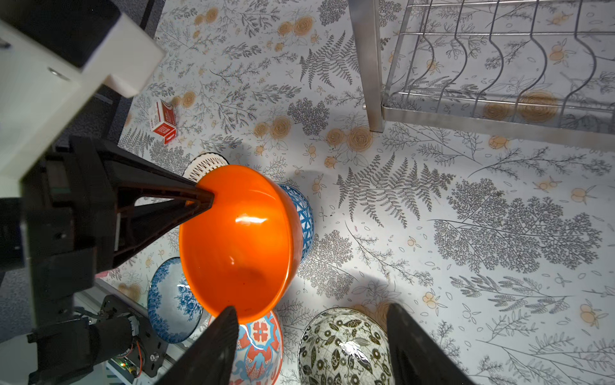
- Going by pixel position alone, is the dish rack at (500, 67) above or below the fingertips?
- above
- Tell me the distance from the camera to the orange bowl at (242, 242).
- 202 mm
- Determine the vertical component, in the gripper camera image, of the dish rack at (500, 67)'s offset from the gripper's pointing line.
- 101 mm up
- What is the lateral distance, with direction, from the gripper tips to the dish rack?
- 256 mm right
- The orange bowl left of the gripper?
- yes
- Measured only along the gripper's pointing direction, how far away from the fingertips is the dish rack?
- 273 mm
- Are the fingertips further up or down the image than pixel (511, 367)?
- up
